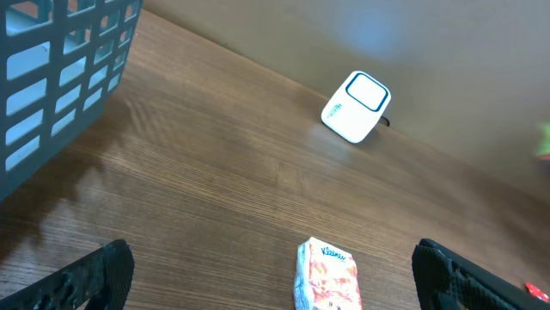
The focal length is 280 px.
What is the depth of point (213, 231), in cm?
25.4
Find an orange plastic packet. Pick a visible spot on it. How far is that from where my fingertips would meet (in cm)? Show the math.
Where the fingertips would meet: at (272, 254), depth ≈ 9.5 cm
Orange plastic packet: at (325, 280), depth ≈ 23.9 cm
Ahead = object depth − fingertip depth = 23.9 − 9.5 = 14.4 cm
Right of the fingertips ≈ 4.4 cm
Down from the fingertips ≈ 7.3 cm
Total distance = √(ahead² + right² + down²) = √(14.4² + 4.4² + 7.3²) = 16.7 cm
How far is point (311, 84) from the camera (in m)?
0.610
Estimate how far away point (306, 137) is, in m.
0.452
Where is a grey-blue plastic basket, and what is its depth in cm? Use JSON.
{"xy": [65, 37], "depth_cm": 15.0}
